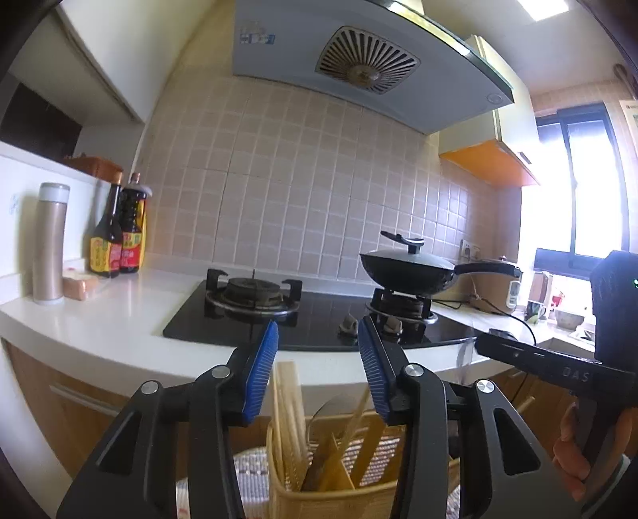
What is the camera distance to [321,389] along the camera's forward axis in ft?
0.87

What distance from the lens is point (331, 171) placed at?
854 millimetres

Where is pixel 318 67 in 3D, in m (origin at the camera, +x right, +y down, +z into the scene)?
(-0.001, -0.717, 0.678)

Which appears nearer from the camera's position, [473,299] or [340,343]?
[340,343]

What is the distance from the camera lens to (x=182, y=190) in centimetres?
70.7

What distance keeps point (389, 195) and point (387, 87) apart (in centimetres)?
44.8

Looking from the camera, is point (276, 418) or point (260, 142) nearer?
point (276, 418)

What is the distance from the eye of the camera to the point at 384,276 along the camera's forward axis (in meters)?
0.62

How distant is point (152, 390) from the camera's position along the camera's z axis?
2.40 inches

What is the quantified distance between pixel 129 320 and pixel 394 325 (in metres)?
0.48

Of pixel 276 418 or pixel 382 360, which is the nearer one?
pixel 382 360

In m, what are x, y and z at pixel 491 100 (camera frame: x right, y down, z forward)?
(0.595, -0.565, 0.542)

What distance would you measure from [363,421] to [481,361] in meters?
0.34

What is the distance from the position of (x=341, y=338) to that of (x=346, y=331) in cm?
1.7

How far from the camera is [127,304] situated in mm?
349

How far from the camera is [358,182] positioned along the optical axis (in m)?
0.89

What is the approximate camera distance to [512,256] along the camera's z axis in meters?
1.05
